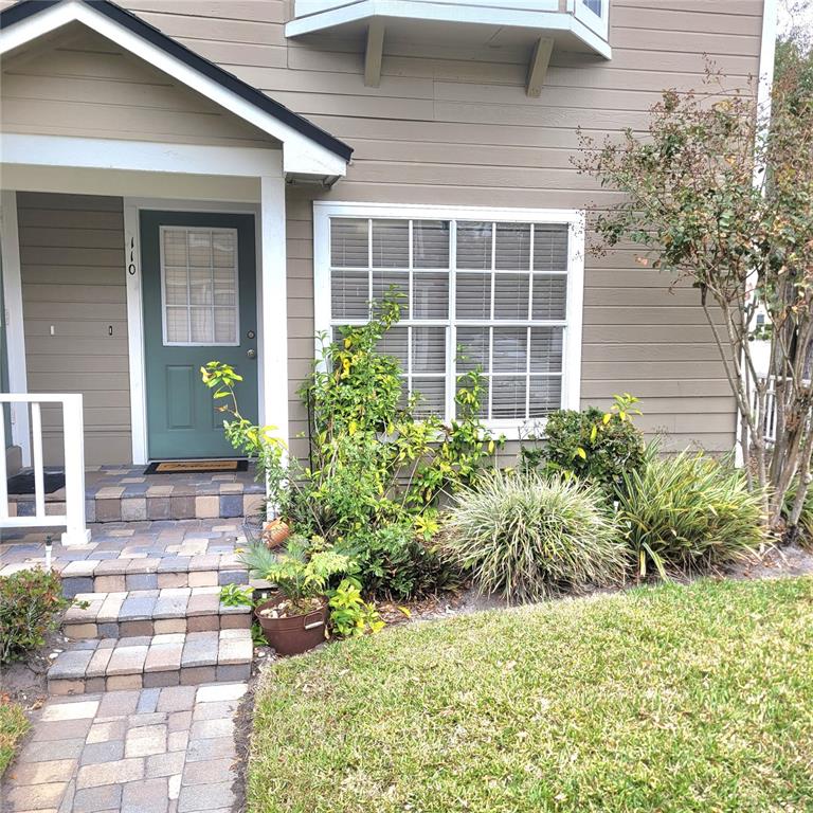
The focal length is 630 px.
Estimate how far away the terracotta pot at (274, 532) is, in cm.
418.4
